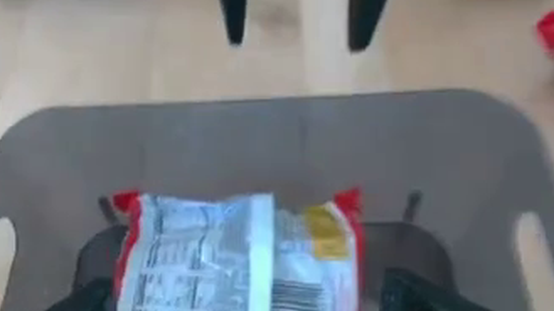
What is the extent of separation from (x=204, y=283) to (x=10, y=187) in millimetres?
87

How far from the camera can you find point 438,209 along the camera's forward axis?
0.270m

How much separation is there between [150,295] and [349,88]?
6.72 inches

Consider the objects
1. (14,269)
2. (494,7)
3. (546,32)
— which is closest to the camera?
(14,269)

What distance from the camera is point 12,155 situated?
206 millimetres

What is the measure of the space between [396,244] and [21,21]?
0.953 feet

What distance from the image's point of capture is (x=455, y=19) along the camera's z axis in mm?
355

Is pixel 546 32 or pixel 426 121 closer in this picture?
pixel 426 121

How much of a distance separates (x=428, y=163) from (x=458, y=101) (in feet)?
0.126

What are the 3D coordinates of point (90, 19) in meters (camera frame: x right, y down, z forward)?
(-0.127, -0.092, 0.368)

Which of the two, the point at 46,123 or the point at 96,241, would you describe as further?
the point at 96,241

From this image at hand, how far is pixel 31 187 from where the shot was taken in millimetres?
218

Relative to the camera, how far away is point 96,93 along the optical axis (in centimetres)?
32.6

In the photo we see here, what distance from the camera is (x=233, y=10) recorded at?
17.0 centimetres

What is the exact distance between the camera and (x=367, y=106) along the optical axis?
223 mm

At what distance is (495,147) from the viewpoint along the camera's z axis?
0.218 meters

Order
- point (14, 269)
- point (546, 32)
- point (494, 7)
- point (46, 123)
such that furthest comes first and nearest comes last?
point (494, 7) → point (546, 32) → point (14, 269) → point (46, 123)

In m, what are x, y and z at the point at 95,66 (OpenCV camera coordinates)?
(-0.115, -0.056, 0.341)

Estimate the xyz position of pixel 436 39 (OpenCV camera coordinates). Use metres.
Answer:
(0.090, -0.066, 0.345)

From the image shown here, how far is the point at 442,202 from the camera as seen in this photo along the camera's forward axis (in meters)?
0.266

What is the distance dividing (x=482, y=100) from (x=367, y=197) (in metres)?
0.073

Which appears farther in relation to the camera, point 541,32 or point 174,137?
point 541,32

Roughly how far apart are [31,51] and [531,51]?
11.89 inches
